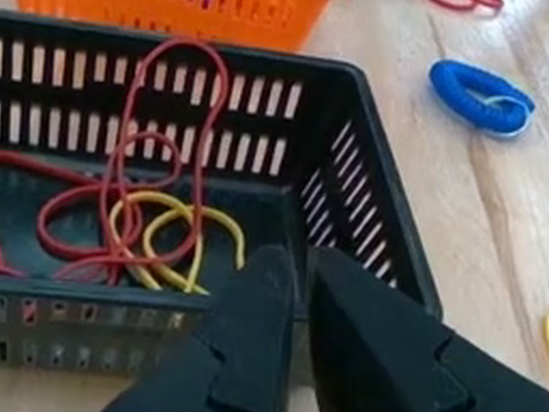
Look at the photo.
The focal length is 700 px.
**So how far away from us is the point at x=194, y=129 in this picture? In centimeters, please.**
Approximately 25.4 centimeters.

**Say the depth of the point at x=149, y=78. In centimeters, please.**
Approximately 23.8 centimeters.

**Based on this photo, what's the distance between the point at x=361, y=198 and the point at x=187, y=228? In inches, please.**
Approximately 2.5 inches.

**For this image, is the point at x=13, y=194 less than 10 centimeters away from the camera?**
No.

